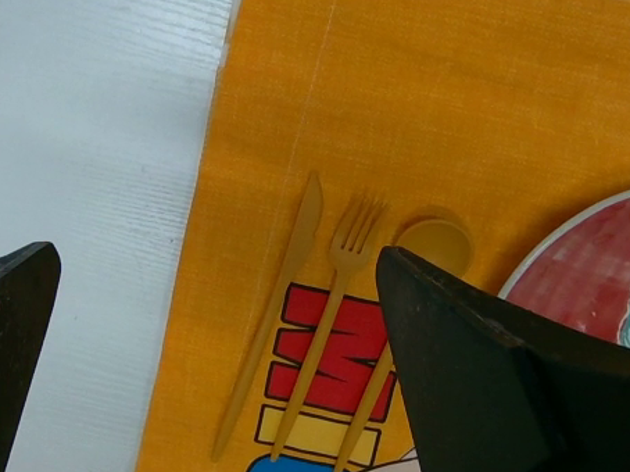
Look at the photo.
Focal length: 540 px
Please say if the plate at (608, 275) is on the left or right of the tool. right
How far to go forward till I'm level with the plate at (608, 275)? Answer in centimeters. ~6.9 centimeters
